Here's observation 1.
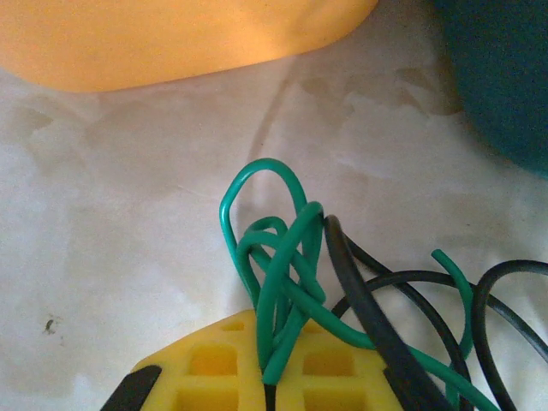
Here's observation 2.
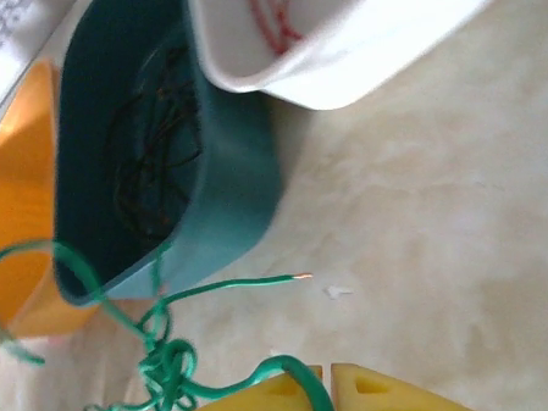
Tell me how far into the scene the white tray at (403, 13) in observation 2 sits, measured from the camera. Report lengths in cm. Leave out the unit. 19
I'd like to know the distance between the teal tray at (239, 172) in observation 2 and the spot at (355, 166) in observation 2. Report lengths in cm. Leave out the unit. 6
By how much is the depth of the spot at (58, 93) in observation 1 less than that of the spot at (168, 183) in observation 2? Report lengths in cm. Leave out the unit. 25
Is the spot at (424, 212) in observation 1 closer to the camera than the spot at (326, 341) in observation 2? yes
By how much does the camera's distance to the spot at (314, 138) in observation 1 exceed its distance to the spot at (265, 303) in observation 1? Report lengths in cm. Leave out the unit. 5
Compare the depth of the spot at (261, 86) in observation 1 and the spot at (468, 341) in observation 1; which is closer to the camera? spot at (468, 341) in observation 1
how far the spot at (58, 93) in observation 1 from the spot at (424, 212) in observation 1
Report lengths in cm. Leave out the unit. 13
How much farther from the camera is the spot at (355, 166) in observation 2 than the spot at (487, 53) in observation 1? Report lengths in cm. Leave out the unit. 15
